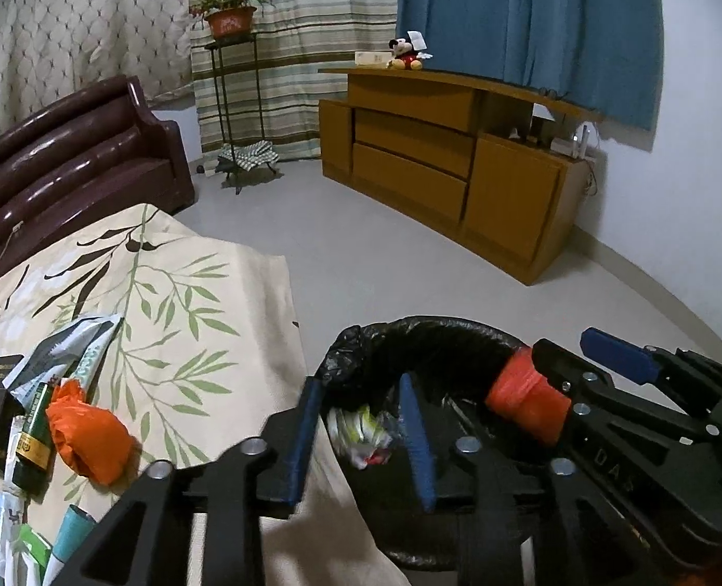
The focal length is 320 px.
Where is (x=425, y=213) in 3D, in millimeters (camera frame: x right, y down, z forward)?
(285, -353, 1368)

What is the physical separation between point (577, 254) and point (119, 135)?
2.730 meters

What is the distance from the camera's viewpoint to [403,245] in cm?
129.4

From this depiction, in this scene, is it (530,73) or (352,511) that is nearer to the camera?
(352,511)

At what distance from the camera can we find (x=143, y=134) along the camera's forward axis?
145.2 centimetres

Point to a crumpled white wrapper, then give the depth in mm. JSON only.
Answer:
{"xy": [363, 433], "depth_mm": 308}

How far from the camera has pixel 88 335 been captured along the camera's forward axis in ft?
0.509

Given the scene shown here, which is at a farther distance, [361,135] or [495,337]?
[361,135]

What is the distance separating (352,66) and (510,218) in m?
1.432

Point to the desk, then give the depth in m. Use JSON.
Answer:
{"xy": [231, 290], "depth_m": 0.202}

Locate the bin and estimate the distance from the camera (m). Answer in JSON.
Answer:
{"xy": [438, 329], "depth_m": 0.325}

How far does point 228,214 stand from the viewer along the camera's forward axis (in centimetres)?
154.9

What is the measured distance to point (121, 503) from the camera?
0.047 metres

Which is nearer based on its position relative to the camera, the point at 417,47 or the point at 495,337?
the point at 495,337

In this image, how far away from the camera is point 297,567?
0.085m

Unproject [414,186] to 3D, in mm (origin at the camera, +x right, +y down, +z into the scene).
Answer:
(233, -467, 1327)

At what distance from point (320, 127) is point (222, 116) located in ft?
2.276

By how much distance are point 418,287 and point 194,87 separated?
2023mm

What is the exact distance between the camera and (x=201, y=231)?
4.710 ft

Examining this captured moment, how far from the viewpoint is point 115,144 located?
1385 mm
